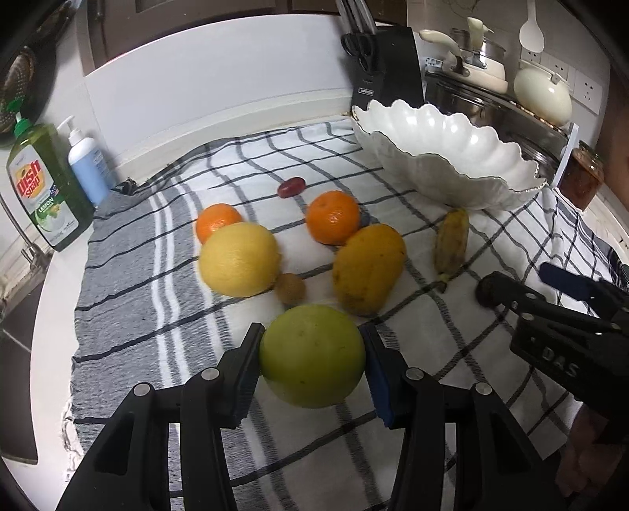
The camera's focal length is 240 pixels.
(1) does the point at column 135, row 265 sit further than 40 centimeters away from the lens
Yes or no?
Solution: No.
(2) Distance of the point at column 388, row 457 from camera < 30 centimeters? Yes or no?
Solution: Yes.
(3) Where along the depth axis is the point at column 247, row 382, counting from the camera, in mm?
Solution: 79 millimeters.
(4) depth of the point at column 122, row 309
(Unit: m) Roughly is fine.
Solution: 0.18 meters.
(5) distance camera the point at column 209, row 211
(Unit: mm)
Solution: 203 millimeters.
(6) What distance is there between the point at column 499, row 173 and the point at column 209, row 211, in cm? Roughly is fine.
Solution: 41 centimeters.
